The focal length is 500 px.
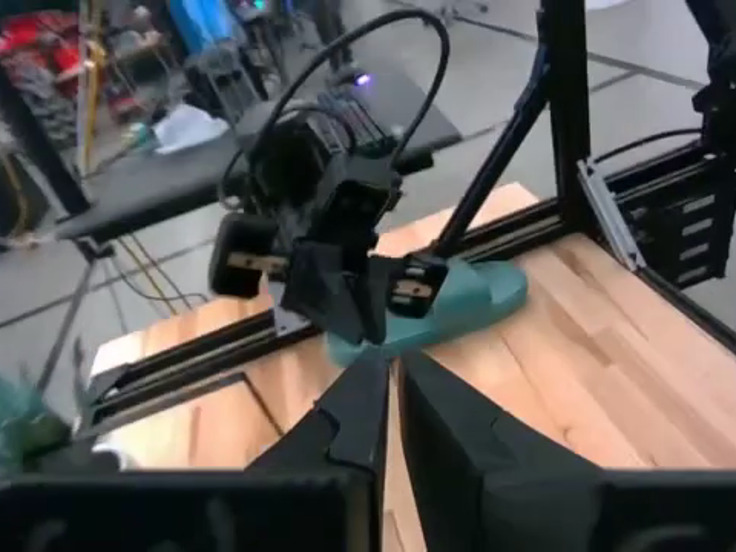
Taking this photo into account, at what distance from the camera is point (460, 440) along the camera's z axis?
0.07m

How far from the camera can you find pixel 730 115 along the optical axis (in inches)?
29.89

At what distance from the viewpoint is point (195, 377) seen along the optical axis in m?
0.78

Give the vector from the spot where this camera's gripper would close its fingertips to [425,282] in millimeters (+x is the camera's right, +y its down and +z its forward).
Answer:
(42, -14, 309)

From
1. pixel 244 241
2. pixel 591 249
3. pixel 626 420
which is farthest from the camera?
pixel 591 249

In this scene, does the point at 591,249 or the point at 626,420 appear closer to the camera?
the point at 626,420

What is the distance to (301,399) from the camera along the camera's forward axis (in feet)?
2.24

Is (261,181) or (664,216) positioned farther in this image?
(664,216)

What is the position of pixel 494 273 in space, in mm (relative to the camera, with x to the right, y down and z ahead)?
(182, -3, 730)

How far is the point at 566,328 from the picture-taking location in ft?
2.13

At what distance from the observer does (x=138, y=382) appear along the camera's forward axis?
800 mm

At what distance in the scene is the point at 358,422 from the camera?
69 millimetres

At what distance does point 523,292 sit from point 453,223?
0.16 m

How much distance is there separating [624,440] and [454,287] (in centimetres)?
26.5

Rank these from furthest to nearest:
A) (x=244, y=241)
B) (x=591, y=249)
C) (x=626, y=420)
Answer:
(x=591, y=249) > (x=626, y=420) > (x=244, y=241)

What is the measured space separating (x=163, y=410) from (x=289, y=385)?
20.8 centimetres

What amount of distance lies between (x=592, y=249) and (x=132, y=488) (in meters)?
0.80

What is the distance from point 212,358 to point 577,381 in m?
0.54

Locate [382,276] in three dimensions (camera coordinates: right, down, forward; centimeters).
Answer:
(1.0, 0.1, 37.9)

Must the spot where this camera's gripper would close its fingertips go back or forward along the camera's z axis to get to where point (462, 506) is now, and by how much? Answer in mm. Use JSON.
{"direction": "back", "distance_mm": 46}

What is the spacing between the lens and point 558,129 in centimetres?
74.9

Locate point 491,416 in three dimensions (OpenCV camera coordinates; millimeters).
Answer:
(18, 20, 73)

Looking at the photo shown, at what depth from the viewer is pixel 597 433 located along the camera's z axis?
0.53 metres

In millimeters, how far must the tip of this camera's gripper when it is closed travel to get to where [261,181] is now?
329

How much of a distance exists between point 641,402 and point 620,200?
38.7 cm

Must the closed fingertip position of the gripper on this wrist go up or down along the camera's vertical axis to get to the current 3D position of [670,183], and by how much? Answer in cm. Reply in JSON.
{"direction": "up", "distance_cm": 16.7}

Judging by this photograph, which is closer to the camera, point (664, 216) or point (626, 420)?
point (626, 420)
